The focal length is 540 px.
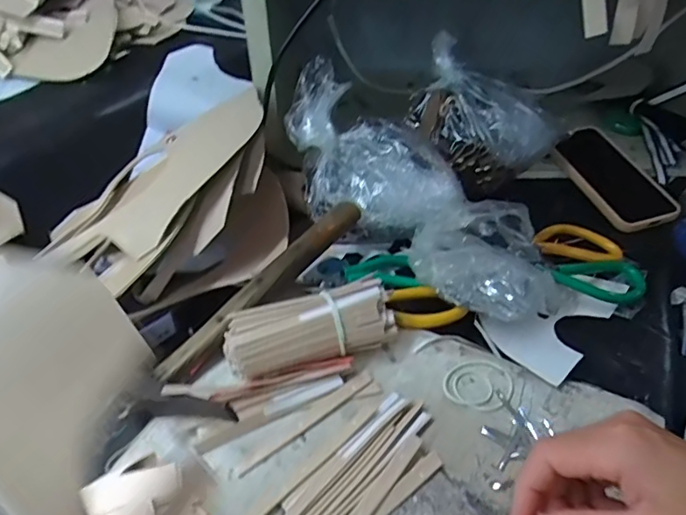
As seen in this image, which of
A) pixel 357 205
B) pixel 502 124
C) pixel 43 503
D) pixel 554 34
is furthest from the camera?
pixel 554 34

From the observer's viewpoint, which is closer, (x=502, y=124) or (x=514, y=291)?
(x=514, y=291)

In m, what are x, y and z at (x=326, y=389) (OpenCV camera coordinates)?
(-0.011, 0.092, 0.376)

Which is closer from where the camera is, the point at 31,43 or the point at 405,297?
the point at 405,297

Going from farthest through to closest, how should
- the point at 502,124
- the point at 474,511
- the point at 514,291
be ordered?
the point at 502,124
the point at 514,291
the point at 474,511

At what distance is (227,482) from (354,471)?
0.078 meters

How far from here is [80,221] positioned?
20.84 inches

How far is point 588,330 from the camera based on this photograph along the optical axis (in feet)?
1.448

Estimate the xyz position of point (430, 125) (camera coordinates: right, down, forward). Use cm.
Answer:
(9.4, -14.0, 56.7)

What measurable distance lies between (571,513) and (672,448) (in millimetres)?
56

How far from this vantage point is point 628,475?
0.237 metres

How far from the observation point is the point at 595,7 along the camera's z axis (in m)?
0.457

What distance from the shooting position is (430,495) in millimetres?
322

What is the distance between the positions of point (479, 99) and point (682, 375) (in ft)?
1.043

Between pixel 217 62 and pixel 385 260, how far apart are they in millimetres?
379

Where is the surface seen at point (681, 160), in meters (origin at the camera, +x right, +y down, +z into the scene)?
(0.397, -0.114, 0.603)

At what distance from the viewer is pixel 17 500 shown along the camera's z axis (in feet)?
0.461

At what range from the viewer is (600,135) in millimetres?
631

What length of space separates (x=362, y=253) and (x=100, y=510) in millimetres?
295

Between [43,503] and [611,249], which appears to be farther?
[611,249]

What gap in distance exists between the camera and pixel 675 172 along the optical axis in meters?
0.603

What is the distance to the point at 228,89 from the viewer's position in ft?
2.196

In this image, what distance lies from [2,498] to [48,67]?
648 millimetres
